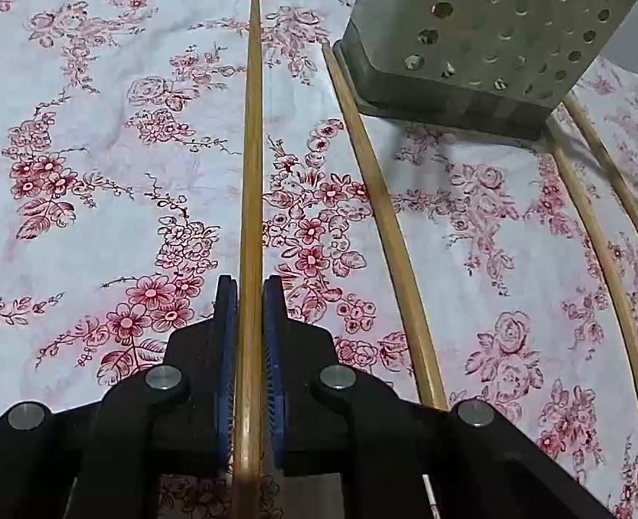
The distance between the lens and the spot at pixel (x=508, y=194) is 20.5 centimetres.
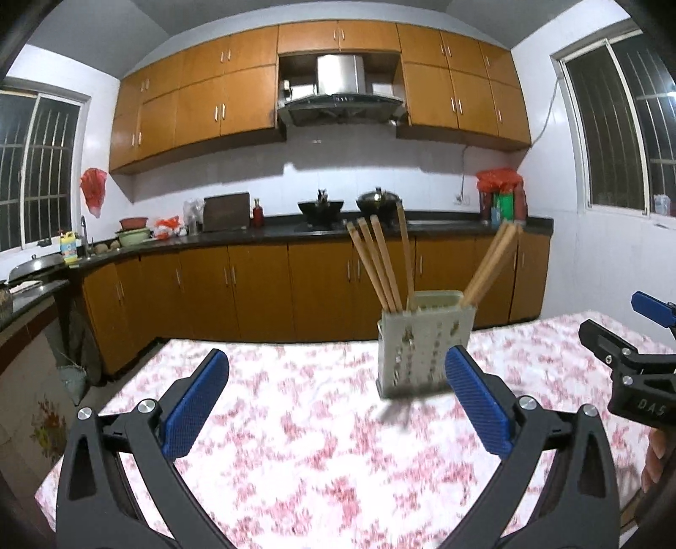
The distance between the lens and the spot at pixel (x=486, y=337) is 50.0 centimetres.
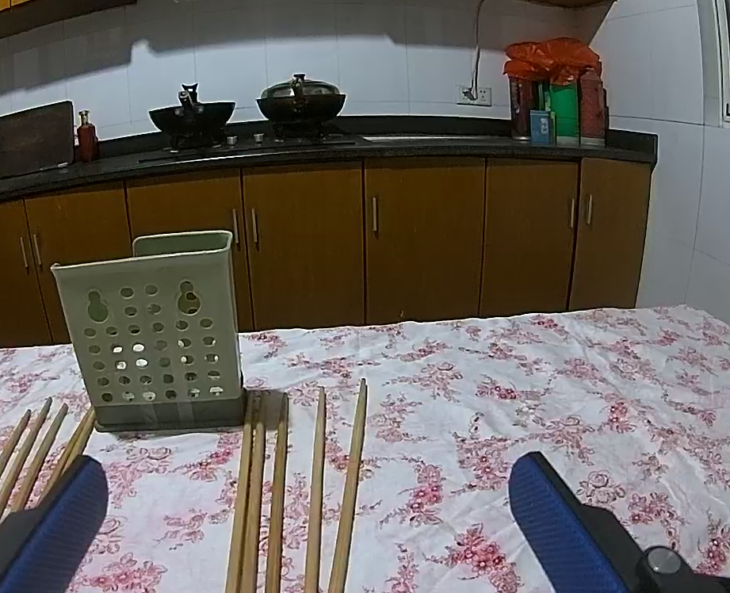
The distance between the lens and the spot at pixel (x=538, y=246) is 170.8 centimetres.
